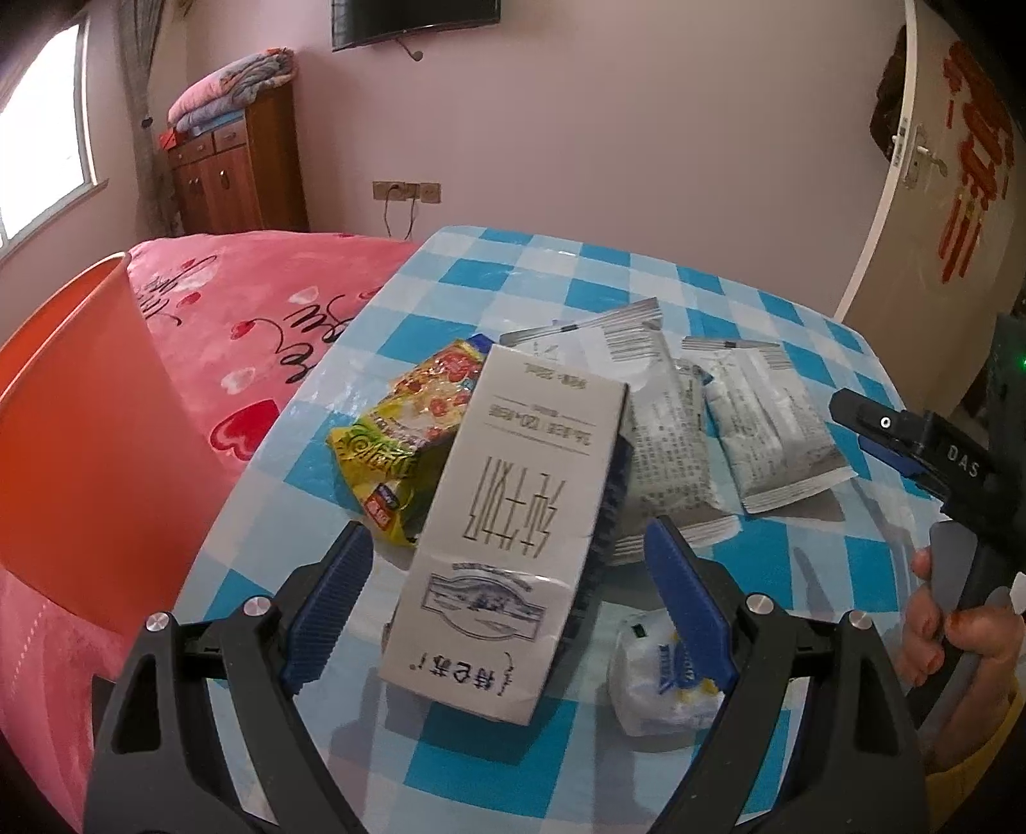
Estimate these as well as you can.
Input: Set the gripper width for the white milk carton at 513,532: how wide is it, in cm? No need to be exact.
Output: It measures about 6 centimeters.
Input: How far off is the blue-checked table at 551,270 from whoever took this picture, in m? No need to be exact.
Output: Roughly 0.36 meters from the viewpoint.
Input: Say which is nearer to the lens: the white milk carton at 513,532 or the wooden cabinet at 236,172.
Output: The white milk carton is nearer the lens.
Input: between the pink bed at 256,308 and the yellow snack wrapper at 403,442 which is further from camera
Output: The pink bed is further away.
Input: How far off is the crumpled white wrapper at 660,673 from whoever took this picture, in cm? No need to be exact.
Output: 12 centimeters.
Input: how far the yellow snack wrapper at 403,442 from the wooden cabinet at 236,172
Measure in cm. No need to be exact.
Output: It's about 199 centimeters.
